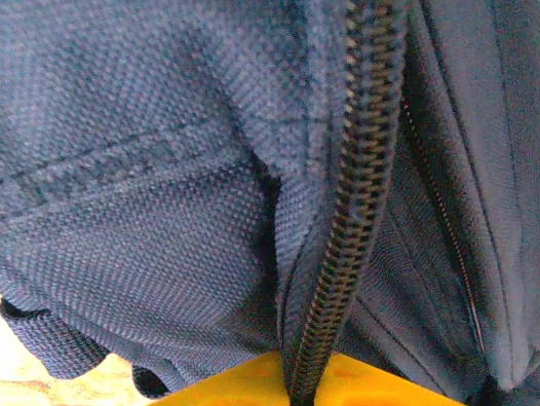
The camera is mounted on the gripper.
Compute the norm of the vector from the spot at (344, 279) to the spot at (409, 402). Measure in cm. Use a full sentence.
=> A straight line from the spot at (344, 279) to the spot at (409, 402) would be 2.4 cm long.
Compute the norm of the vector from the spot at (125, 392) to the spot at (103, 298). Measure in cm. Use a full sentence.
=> A straight line from the spot at (125, 392) to the spot at (103, 298) would be 9.1 cm long.
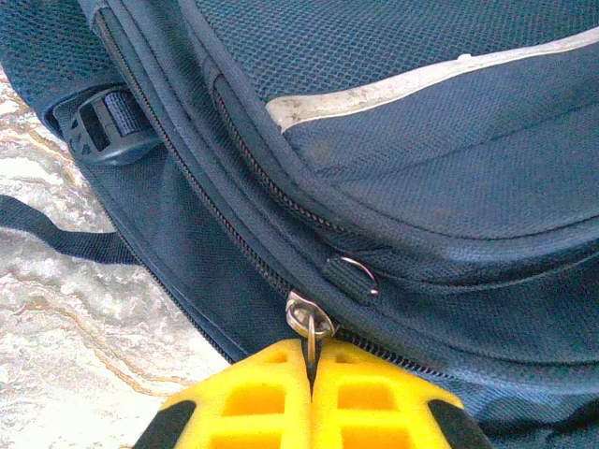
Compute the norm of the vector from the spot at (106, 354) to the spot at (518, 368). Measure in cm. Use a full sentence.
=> A straight line from the spot at (106, 354) to the spot at (518, 368) would be 17.8 cm long.
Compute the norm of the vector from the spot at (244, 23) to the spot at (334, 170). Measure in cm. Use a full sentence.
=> A straight line from the spot at (244, 23) to the spot at (334, 170) would be 5.7 cm long.
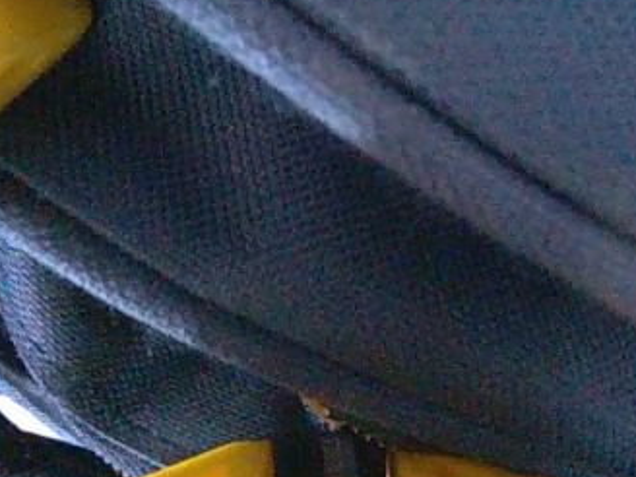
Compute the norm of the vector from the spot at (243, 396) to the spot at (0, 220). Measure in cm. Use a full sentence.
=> A straight line from the spot at (243, 396) to the spot at (0, 220) would be 3.2 cm long.
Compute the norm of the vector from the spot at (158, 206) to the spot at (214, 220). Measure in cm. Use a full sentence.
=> A straight line from the spot at (158, 206) to the spot at (214, 220) would be 0.5 cm long.
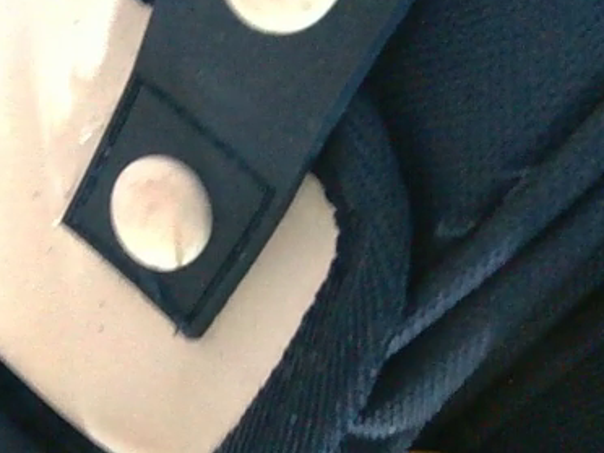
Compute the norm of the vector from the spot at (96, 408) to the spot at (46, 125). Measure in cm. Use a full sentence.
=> A straight line from the spot at (96, 408) to the spot at (46, 125) would be 4.3 cm long.
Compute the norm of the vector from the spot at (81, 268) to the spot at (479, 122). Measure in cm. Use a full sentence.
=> A straight line from the spot at (81, 268) to the spot at (479, 122) would be 5.6 cm long.
